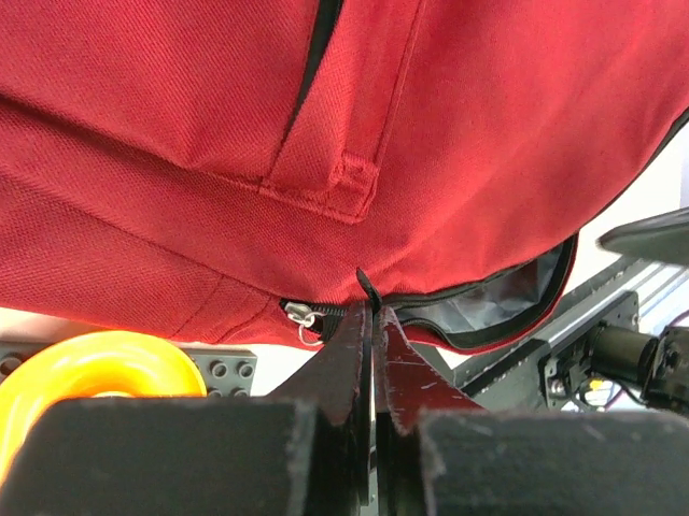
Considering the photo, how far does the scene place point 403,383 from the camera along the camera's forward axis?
0.084m

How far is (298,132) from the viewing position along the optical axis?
0.494 ft

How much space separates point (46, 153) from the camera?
137 mm

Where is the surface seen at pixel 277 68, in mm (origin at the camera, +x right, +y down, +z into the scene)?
(-21, -58, 143)

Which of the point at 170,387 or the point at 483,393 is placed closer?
the point at 170,387

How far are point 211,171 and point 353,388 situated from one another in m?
0.099

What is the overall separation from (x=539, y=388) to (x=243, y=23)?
18.08 inches

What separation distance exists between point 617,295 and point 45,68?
1.921 feet

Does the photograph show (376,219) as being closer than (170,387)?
Yes

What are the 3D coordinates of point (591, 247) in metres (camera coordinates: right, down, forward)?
(0.273, -0.011, 0.497)

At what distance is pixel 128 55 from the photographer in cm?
13.3

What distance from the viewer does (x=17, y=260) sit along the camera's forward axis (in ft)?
0.471

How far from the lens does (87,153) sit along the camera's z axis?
0.464 feet

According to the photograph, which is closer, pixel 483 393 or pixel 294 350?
pixel 294 350

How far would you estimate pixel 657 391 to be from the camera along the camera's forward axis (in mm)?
421

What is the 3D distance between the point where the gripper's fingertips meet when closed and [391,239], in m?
0.039

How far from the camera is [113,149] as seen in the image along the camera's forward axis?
144 mm

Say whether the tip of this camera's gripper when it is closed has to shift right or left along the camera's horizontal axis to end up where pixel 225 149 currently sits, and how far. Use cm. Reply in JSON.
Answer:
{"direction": "left", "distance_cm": 4.6}

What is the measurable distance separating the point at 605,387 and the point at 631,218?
20.7 cm

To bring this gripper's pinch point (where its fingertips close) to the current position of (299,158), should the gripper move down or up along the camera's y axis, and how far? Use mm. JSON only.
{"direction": "up", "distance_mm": 52}

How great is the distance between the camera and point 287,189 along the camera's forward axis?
16.2 centimetres

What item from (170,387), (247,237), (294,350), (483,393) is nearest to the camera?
(247,237)

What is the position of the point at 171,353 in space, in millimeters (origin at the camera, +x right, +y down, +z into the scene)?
(-85, 47, 235)

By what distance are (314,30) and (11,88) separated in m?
0.084

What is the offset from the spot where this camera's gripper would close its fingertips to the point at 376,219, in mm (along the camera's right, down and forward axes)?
(3, -34, 25)

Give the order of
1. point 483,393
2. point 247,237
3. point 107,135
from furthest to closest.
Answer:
point 483,393
point 247,237
point 107,135

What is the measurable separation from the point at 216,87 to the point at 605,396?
58.0 cm
